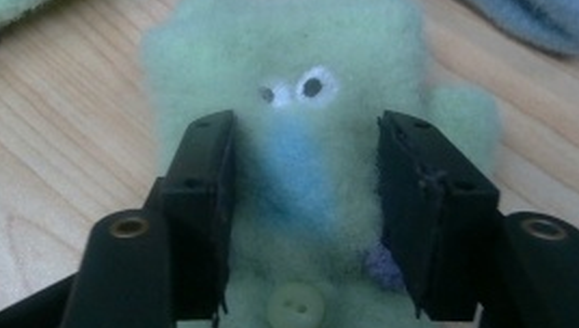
Could you estimate how far the desk seen at (74, 197) is from the camera, in millimeters?
Close to 121 millimetres.
Which lies at a shorter distance from the camera: pixel (536, 160) or pixel (342, 149)?
It looks like pixel (342, 149) is nearer.
Let me know the depth of pixel (504, 257). (in millimeters)
It's 64 millimetres away.
What's the camera depth reading for pixel (407, 52), in millimeters?
Close to 95 millimetres.
